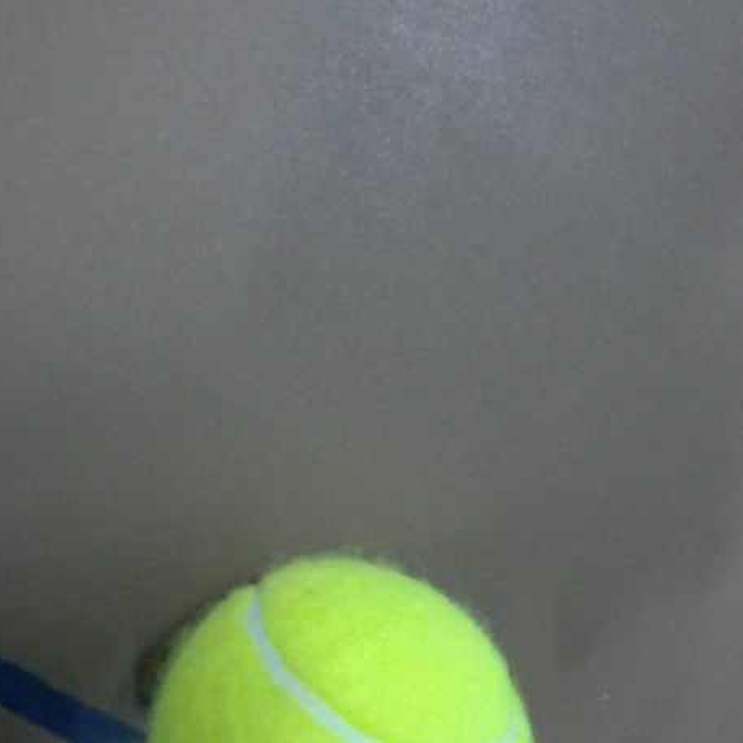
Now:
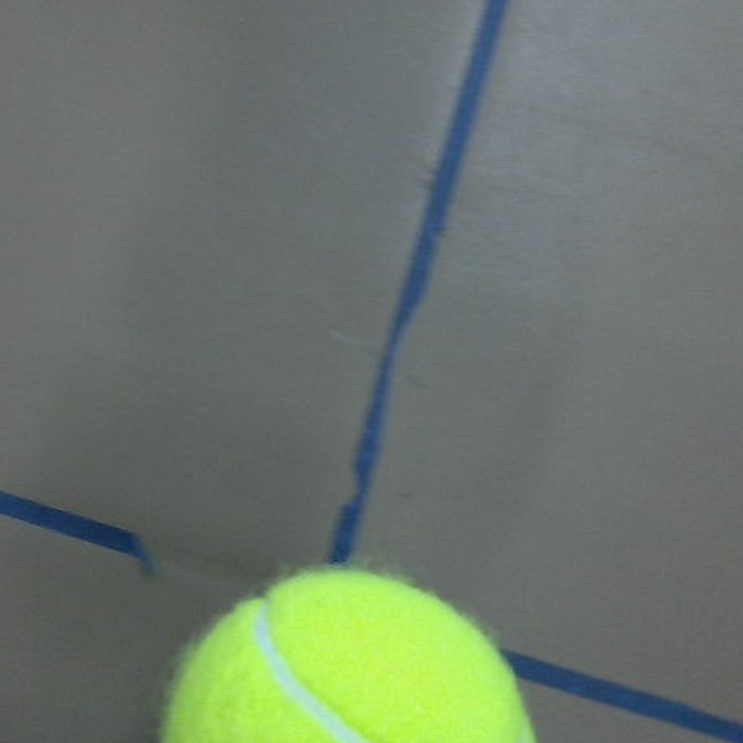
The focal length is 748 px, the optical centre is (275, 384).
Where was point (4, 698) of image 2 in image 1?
out of view
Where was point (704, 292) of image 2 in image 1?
out of view
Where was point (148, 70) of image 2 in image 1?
out of view
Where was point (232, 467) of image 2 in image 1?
out of view
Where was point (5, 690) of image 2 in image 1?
out of view
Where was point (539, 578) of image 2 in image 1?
out of view
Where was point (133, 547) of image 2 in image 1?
out of view
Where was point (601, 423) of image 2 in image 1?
out of view
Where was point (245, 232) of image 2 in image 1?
out of view
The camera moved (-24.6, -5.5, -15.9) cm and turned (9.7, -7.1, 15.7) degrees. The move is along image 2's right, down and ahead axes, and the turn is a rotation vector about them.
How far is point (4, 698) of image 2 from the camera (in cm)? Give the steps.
Same point in image 1: out of view, so can't triangulate
Depth by eye: about 33.8 cm
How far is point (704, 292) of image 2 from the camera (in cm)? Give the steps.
Same point in image 1: out of view, so can't triangulate
Depth by eye: about 33.2 cm
